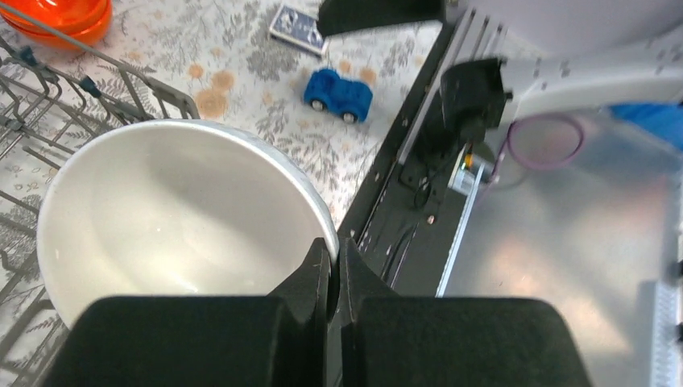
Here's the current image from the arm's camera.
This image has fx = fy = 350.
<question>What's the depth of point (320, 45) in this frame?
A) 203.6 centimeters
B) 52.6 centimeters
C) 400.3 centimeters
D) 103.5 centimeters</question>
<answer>B)</answer>
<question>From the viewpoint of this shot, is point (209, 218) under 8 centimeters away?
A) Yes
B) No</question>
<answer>B)</answer>
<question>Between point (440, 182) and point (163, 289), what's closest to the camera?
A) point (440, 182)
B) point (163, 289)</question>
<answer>B)</answer>
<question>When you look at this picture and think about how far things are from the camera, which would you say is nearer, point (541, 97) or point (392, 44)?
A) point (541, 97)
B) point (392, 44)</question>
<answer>A)</answer>
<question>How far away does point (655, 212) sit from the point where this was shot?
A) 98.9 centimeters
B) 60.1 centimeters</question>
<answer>B)</answer>
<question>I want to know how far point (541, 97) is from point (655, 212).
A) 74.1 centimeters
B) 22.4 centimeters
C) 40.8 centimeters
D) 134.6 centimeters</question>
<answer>C)</answer>
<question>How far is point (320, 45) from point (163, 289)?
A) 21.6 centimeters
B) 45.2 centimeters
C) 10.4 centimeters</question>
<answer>B)</answer>
